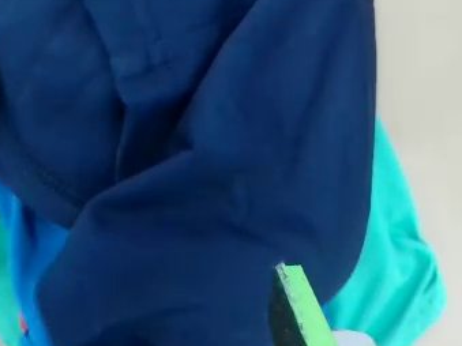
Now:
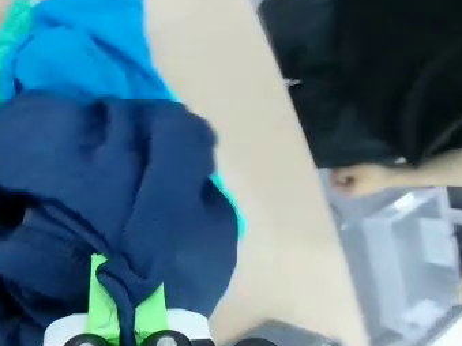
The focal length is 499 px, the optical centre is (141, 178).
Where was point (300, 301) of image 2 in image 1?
out of view
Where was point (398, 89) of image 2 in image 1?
out of view
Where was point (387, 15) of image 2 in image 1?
out of view
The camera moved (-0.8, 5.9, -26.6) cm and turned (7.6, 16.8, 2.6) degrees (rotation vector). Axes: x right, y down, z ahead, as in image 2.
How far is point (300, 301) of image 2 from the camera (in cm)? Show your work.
Same point in image 1: out of view, so can't triangulate
Depth ≈ 63.8 cm
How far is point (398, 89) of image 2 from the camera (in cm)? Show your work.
Same point in image 1: out of view, so can't triangulate
Depth ≈ 61.3 cm
